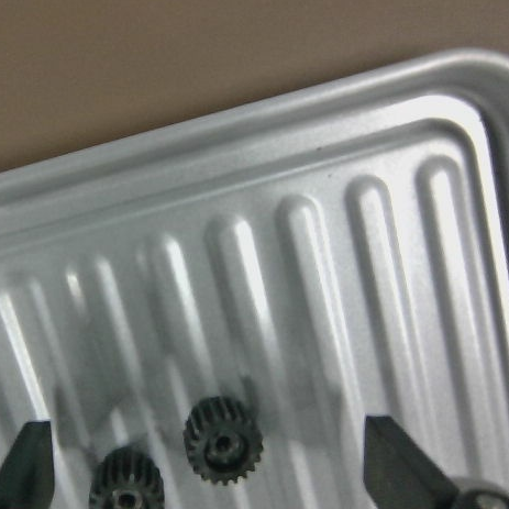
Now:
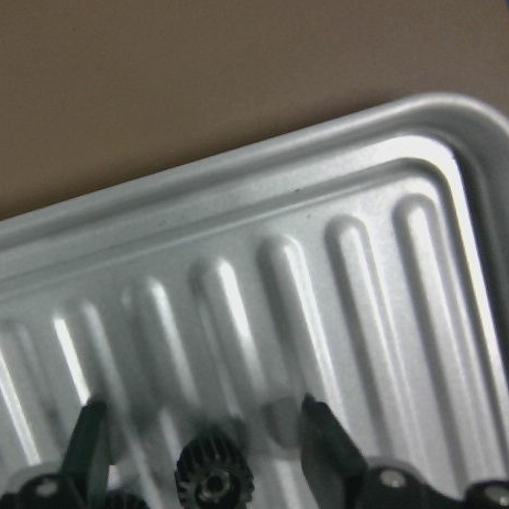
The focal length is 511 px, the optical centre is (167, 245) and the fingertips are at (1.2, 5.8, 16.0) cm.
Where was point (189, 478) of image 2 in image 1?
[198, 437]
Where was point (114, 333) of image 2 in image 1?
[127, 290]
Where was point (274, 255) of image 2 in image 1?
[292, 215]
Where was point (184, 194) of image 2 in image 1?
[202, 148]
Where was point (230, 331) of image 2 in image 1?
[244, 291]
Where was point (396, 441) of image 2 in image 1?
[406, 407]
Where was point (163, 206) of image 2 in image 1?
[181, 160]
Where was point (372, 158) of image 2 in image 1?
[397, 117]
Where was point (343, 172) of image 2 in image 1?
[367, 130]
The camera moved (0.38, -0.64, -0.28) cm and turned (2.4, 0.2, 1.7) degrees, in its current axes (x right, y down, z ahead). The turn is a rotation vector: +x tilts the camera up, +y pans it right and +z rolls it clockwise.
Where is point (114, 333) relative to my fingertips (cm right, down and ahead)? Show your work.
In image 1: (127, 290)
Lens distortion: small
Corrected for the turn = (127, 290) rotated by (-2.4, -0.2, -1.7) degrees = (127, 313)
Parallax in y = 313 − 333 = -20 px
Pixels from centre = 313 − 245 = 68 px
Depth = (focal length × move down − pixels from centre × move ahead) ÷ parallax = (511 × (-0.64) − 68 × (-0.28)) ÷ (-20) = (-327.04 − (-19.04)) ÷ (-20) = -308 ÷ (-20) = 15.4 cm
Right of the camera = (x − centre x) × depth ÷ focal length = (114 − 167) × 15.4 ÷ 511 = -1.6 cm
Down from the camera = (y − centre y) × depth ÷ focal length = (333 − 245) × 15.4 ÷ 511 = 2.7 cm
Offset = (right, down, depth) − fingertips = (-1.6, 2.7, 15.4) − (1.2, 5.8, 16.0) = (-2.8, -3.1, -0.6) cm
Between the fingers? no
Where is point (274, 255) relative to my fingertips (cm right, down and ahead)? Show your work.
In image 1: (292, 215)
Lens distortion: small
Corrected for the turn = (292, 215) rotated by (-2.4, -0.2, -1.7) degrees = (289, 233)
Parallax in y = 233 − 255 = -22 px
Pixels from centre = 233 − 245 = -12 px
Depth = (focal length × move down − pixels from centre × move ahead) ÷ parallax = (511 × (-0.64) − (-12) × (-0.28)) ÷ (-22) = (-327.04 − 3.36) ÷ (-22) = -330.4 ÷ (-22) = 15.0 cm
Right of the camera = (x − centre x) × depth ÷ focal length = (274 − 167) × 15.0 ÷ 511 = 3.1 cm
Down from the camera = (y − centre y) × depth ÷ focal length = (255 − 245) × 15.0 ÷ 511 = 0.3 cm
Offset = (right, down, depth) − fingertips = (3.1, 0.3, 15.0) − (1.2, 5.8, 16.0) = (1.9, -5.5, -1.0) cm
Between the fingers? no
